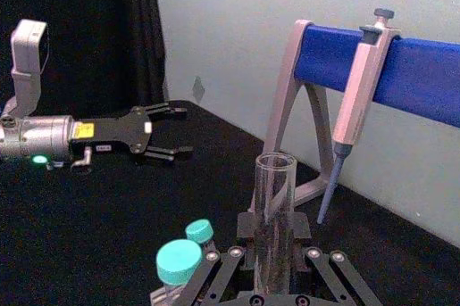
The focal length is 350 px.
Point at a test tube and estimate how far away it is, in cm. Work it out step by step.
Location: (274, 176)
Edge pixels: (255, 222), (292, 224)
Size in pixels = sqrt((292 - 255)^2 + (224 - 222)^2) = 37 px
Real size ≈ 1.5 cm
Depth = focal length * real size / size in pixels = 350 * 1.5 / 37 = 14.2 cm
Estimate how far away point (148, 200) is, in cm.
54.6
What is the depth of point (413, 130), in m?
0.47
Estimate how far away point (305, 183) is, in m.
0.57
